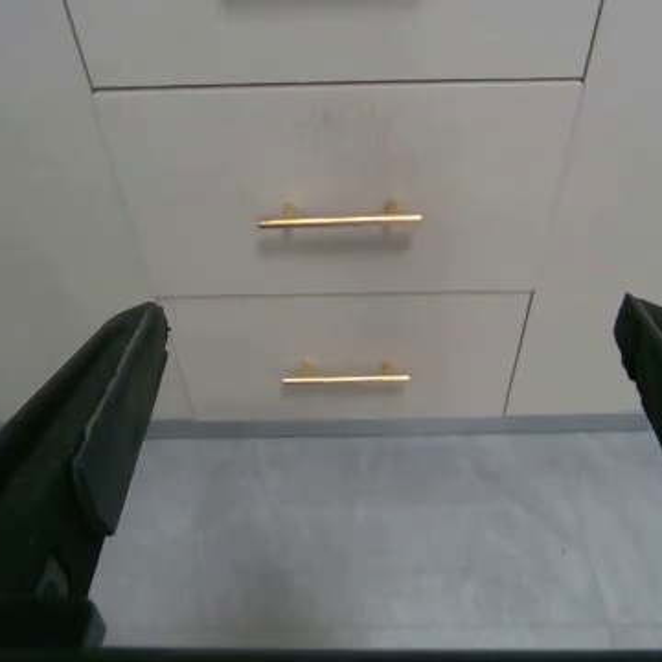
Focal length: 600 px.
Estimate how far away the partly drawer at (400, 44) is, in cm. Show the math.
Physical size ≈ 40.9 cm
Edge pixels: (81, 44), (589, 44)
Apparent size = 589 − 81 = 508 px
Distance = focal length × physical size / apparent size = 600 × 40.9 / 508 = 48.3 cm
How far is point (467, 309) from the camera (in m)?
0.706
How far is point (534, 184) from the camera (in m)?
0.583
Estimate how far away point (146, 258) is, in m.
0.637
